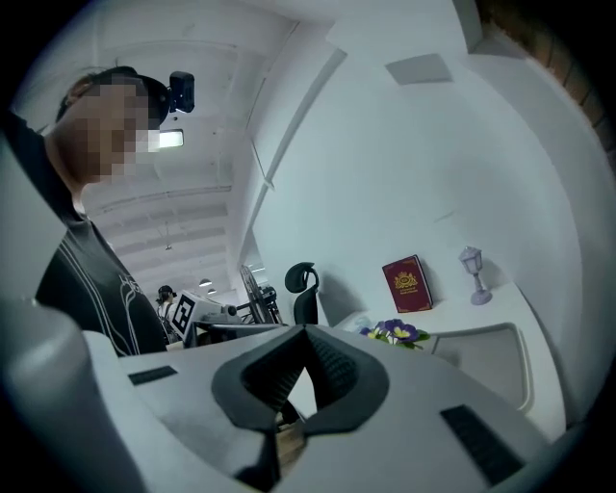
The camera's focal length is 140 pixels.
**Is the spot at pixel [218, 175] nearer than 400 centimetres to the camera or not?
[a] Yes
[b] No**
[a] Yes

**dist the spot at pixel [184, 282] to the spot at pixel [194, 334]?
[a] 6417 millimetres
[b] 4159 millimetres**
[a] 6417 millimetres

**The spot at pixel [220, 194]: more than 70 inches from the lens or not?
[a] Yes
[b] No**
[a] Yes

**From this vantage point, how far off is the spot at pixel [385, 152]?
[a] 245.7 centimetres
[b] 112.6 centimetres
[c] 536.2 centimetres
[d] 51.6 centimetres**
[d] 51.6 centimetres

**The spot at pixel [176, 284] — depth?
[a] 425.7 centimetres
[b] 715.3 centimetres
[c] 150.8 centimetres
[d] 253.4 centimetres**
[a] 425.7 centimetres

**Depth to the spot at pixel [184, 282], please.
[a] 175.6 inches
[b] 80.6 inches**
[a] 175.6 inches

